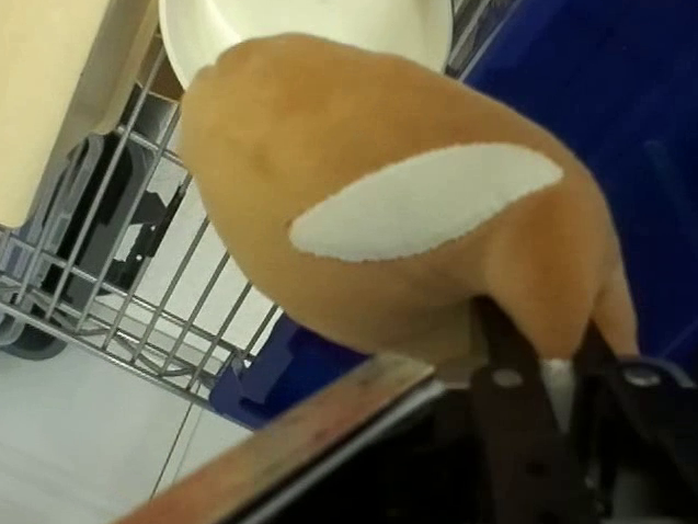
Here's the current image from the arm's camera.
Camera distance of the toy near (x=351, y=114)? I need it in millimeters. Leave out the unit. 151
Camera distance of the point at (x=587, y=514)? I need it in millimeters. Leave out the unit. 88
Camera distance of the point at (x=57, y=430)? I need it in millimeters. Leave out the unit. 1159
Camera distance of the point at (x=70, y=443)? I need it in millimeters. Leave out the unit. 1152
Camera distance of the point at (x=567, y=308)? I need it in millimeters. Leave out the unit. 141
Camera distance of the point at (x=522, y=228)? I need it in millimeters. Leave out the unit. 143
